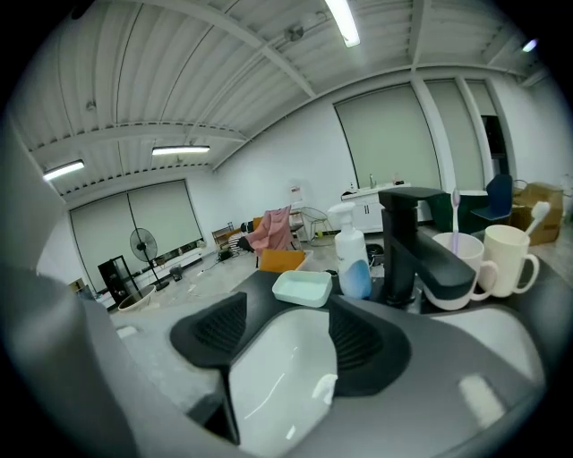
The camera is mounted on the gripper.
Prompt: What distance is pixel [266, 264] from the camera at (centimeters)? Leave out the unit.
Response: 145.8

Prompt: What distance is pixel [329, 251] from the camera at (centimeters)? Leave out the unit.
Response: 213.0

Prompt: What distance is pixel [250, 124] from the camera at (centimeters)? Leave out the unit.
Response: 265.1

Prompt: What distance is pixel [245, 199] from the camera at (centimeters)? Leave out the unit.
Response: 386.0

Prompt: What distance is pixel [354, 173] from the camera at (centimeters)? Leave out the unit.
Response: 226.8

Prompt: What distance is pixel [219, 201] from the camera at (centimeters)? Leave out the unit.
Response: 438.5

